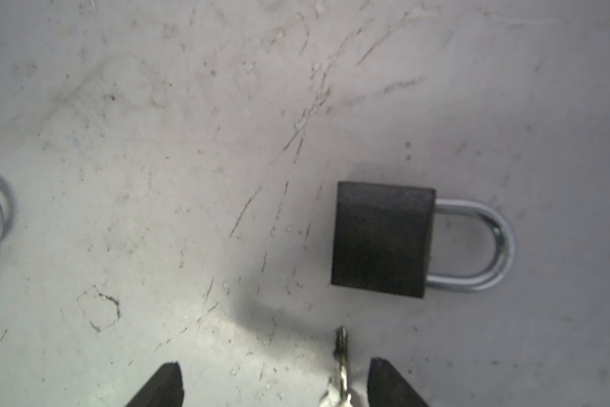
Starting a slow upward pan at the bottom of the picture, which would a viewer see before the other: the black padlock seen at (383,238) or the key seen at (342,389)?
the key
If you crop this photo a little at a time from the bottom edge, which of the black padlock seen at (383,238) or the key seen at (342,389) gets cut off first?
the key
